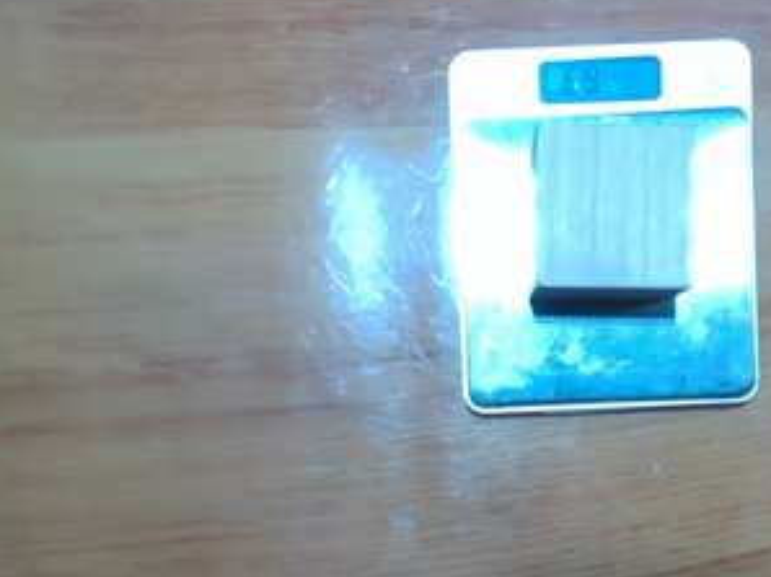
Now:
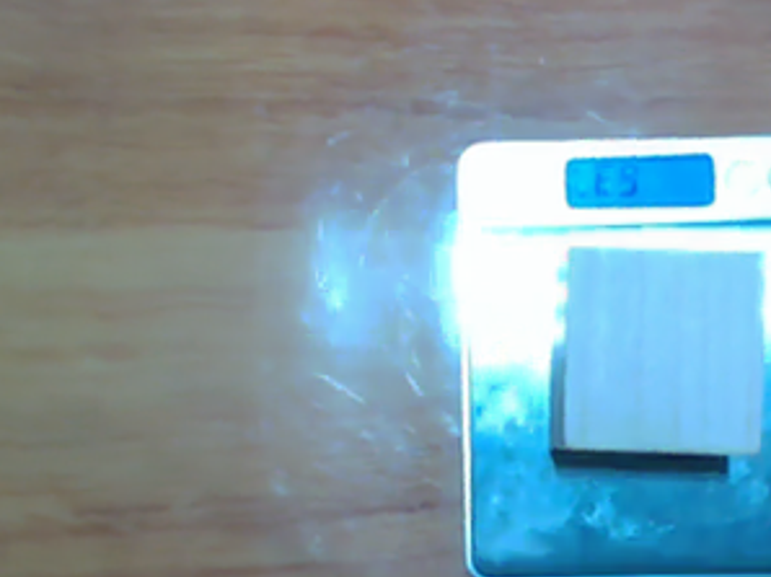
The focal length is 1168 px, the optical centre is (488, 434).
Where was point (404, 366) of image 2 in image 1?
[409, 238]
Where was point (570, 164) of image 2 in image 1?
[542, 67]
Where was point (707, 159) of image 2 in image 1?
[655, 60]
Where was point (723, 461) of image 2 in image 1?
[670, 308]
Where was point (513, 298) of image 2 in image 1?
[497, 178]
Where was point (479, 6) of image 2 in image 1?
out of view
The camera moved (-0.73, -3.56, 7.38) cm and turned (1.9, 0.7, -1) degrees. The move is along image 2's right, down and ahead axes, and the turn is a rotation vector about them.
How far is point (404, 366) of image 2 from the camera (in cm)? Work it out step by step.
In image 1: (409, 238)
Lens distortion: small
With the camera's turn undone = (409, 238) rotated by (-1.9, -0.7, 1) degrees = (398, 276)
Disparity in y = 276 − 366 = -90 px
Pixels from centre = 276 − 434 = -158 px
Depth = (focal length × move down − pixels from centre × move ahead) / disparity = (1168 × (-3.56) − (-158) × 7.38) / (-90) = (-4158.08 − (-1166.04)) / (-90) = -2992.04 / (-90) = 33.2 cm
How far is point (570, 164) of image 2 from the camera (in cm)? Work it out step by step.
In image 1: (542, 67)
Lens distortion: small
With the camera's turn undone = (542, 67) rotated by (-1.9, -0.7, 1) degrees = (533, 110)
Disparity in y = 110 − 164 = -54 px
Pixels from centre = 110 − 434 = -324 px
Depth = (focal length × move down − pixels from centre × move ahead) / disparity = (1168 × (-3.56) − (-324) × 7.38) / (-54) = (-4158.08 − (-2391.12)) / (-54) = -1766.96 / (-54) = 32.7 cm
